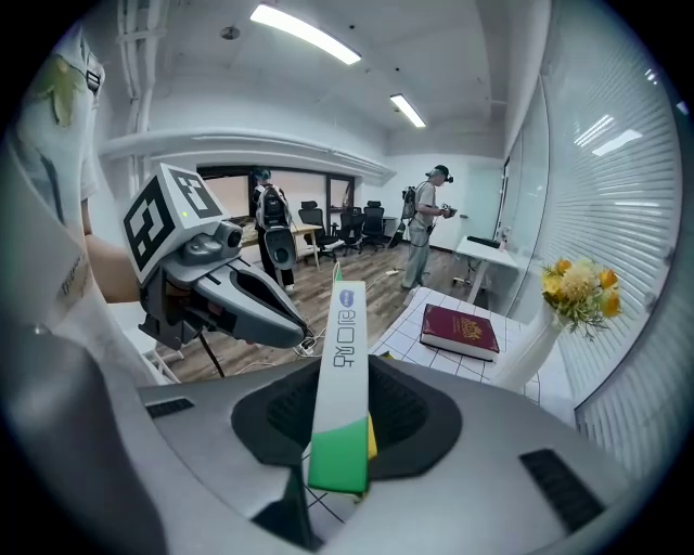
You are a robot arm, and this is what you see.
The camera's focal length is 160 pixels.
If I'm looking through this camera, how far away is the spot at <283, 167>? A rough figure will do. Looks like 106in.
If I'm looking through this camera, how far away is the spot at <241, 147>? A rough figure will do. Looks like 68in.
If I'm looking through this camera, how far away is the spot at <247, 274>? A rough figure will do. Looks like 6in.
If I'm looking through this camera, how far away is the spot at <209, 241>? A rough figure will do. Looks like 5in.
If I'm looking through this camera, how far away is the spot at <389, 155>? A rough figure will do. Looks like 155in.
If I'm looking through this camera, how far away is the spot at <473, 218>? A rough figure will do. Looks like 127in.
